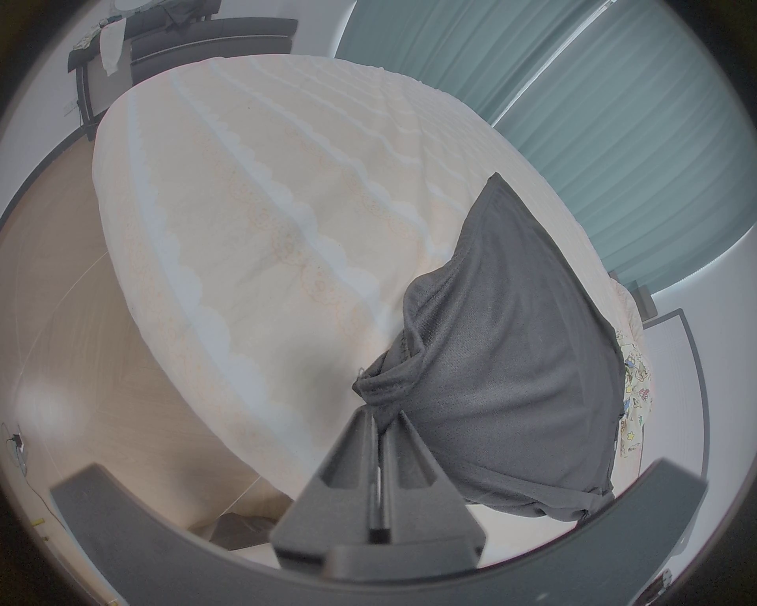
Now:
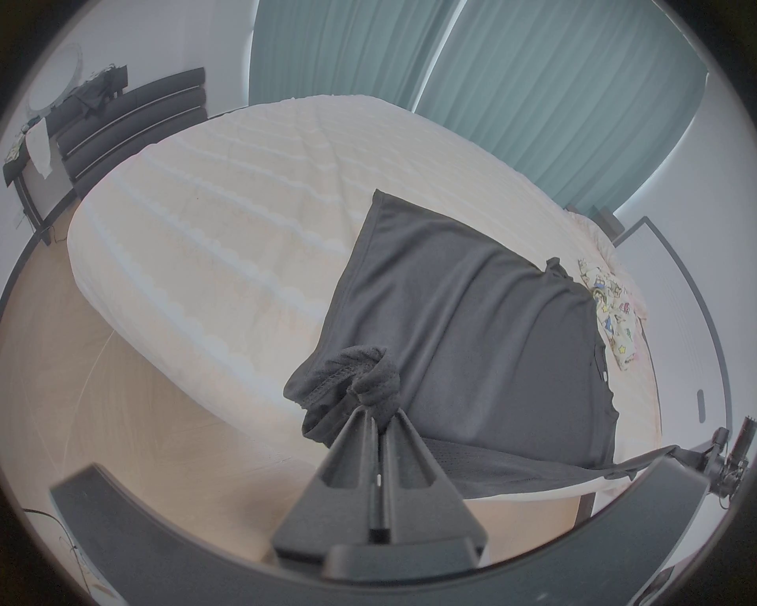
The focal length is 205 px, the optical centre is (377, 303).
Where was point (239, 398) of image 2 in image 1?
[193, 381]
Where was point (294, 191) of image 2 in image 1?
[367, 137]
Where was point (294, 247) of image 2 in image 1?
[351, 191]
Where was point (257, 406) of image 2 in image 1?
[217, 406]
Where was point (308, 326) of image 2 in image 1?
[340, 305]
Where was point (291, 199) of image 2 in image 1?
[362, 143]
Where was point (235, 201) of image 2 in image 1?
[293, 122]
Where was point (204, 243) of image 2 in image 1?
[234, 149]
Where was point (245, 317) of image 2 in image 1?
[246, 256]
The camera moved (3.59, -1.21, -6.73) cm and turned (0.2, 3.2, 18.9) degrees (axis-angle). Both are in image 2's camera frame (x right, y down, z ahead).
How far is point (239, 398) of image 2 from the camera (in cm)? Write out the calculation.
Match in image 1: (193, 381)
Lens distortion: too large to triangulate
Estimated depth ≈ 13.5 cm
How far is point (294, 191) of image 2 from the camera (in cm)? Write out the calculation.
Match in image 1: (367, 137)
Lens distortion: too large to triangulate
Estimated depth ≈ 25.8 cm
